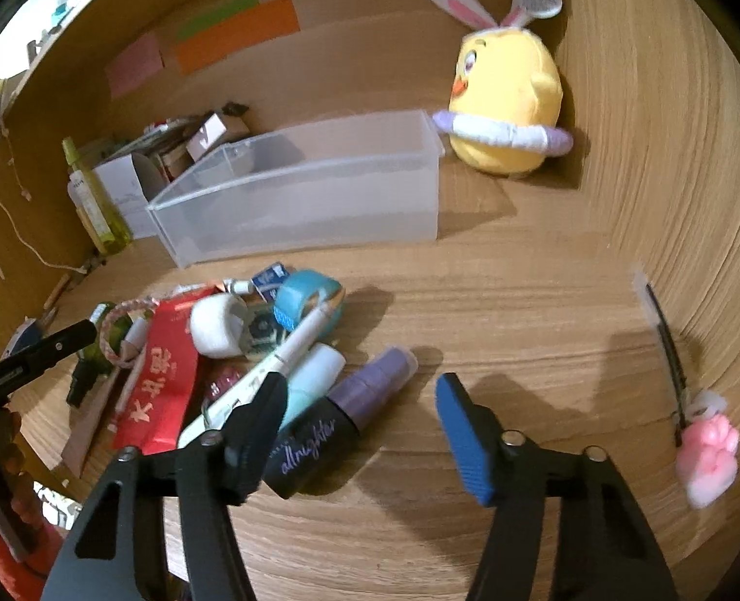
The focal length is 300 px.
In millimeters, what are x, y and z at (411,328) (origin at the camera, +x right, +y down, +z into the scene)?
(24, 17, 174)

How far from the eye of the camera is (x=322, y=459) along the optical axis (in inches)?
4.33

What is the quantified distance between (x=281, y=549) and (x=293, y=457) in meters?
0.05

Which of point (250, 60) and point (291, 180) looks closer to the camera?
point (291, 180)

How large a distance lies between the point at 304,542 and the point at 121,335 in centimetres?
20.6

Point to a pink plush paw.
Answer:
[707,459]

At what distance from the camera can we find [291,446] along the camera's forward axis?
4.18 inches

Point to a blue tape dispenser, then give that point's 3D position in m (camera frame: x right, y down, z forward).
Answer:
(303, 301), at (-0.035, 0.001, 0.156)

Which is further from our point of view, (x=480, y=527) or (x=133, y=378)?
(x=133, y=378)

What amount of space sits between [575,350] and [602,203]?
19.0cm

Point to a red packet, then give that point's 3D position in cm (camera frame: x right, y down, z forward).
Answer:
(161, 371), at (-13.4, 4.6, 15.5)

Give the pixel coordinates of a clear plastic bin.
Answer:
[312, 196]

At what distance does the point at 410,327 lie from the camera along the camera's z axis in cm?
17.4

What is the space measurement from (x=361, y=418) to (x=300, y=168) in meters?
0.16

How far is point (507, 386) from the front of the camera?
0.14 metres

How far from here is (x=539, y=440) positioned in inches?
4.49

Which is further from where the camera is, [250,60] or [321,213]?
[250,60]

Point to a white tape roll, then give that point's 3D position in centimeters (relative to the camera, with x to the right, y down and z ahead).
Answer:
(217, 330), at (-8.5, 1.7, 15.2)

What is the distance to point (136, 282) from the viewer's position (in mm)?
273

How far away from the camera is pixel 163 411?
0.431ft

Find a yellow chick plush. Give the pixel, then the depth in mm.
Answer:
(507, 108), 216 mm

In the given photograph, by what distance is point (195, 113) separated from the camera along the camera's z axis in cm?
36.6

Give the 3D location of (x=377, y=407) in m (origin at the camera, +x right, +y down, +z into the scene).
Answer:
(0.003, 0.048, 0.129)
